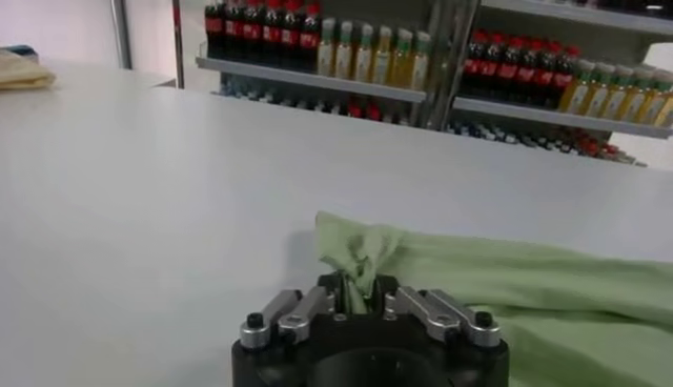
Question: camera distance: the spot at (153, 200) less than the spot at (462, 170)? Reply YES or NO.
Answer: YES

Question: Estimate the real-world distance between the spot at (0, 260) and the spot at (213, 249). (Unit: millimetres) A rough figure will do.
Answer: 132 millimeters

Question: Checking: how far is the spot at (213, 249) from my camera right now (millimetres)? A rough figure will do.
Answer: 263 millimeters

Question: What is the distance between the camera and the spot at (535, 224) (millimetres)? A rough figure will do.
Answer: 368 millimeters

Question: Estimate the distance that separates the spot at (153, 200) and the spot at (535, 224). (Unit: millimetres) A rough figure will do.
Answer: 381 millimeters

Question: So how far away from us is the spot at (0, 260) in this picture (millimetres)? A rough figure will do.
Answer: 225 millimeters

Question: What depth would a depth sensor at the camera report for the spot at (537, 55) (millimetres)? A rough figure will do.
Answer: 1296 millimeters

Question: quick q: the spot at (543, 304) under 100 millimeters from the cam? Reply YES or NO.
Answer: NO

